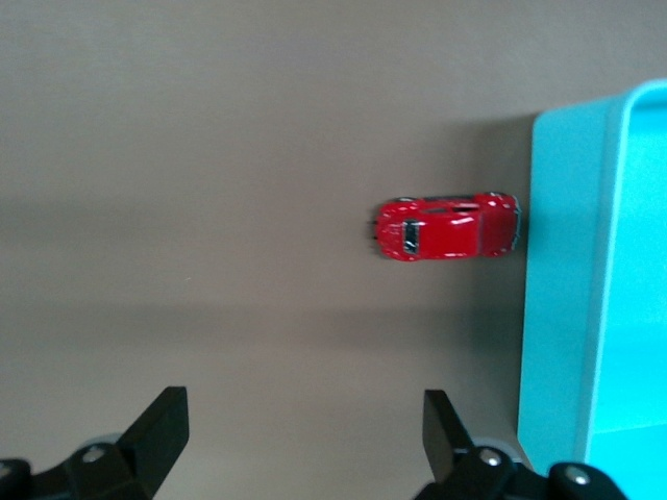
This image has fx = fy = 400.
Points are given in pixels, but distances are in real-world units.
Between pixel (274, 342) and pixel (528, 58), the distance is 28.8 cm.
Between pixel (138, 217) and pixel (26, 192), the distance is 7.7 cm.
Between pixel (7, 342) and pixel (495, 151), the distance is 40.5 cm.
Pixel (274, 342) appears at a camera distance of 33.2 cm.
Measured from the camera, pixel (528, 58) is 28.5 cm away.
